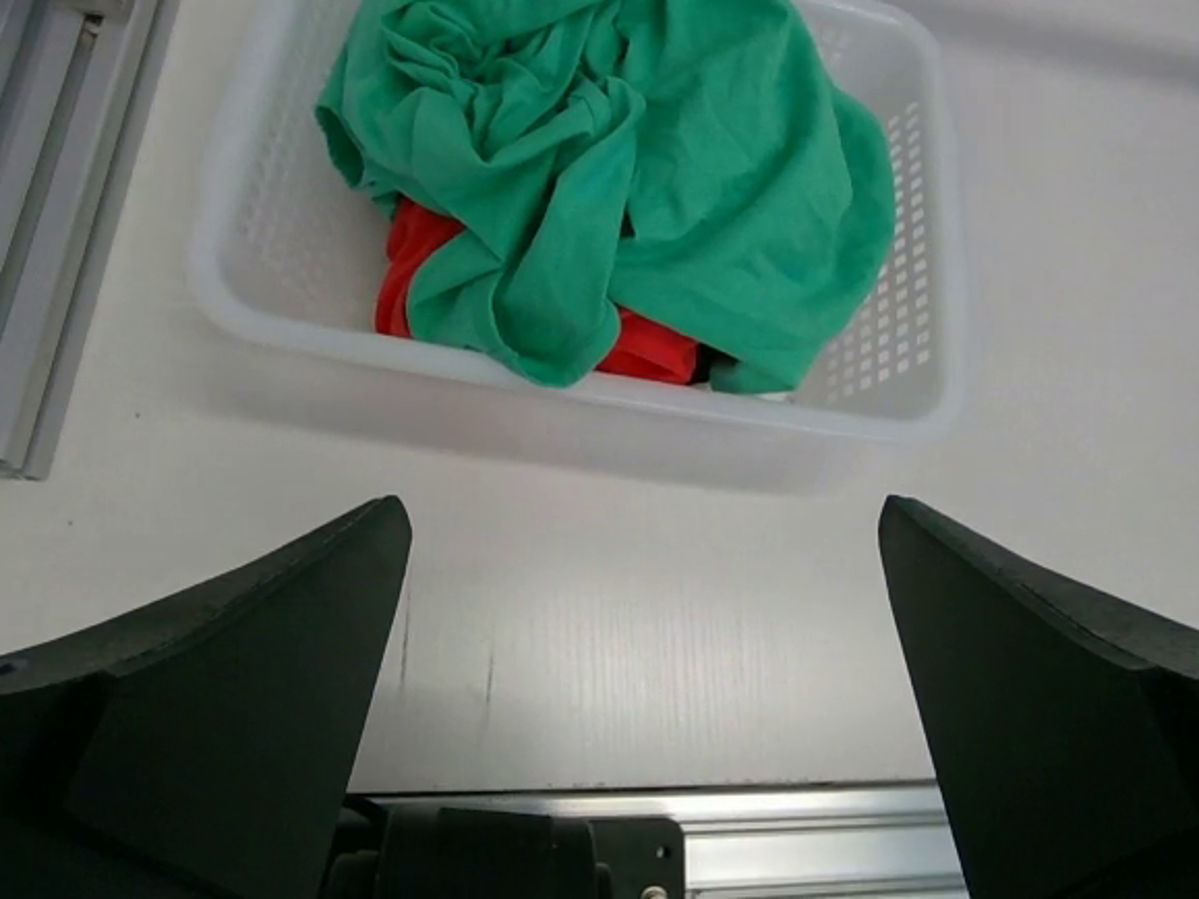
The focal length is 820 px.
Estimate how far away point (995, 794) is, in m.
0.099
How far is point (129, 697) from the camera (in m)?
0.070
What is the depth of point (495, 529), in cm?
41.5
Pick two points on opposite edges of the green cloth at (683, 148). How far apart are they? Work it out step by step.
Actual size ≈ 27.5 cm
Edge pixels: (330, 148), (887, 148)
Size in pixels = 887 − 330 = 557 px
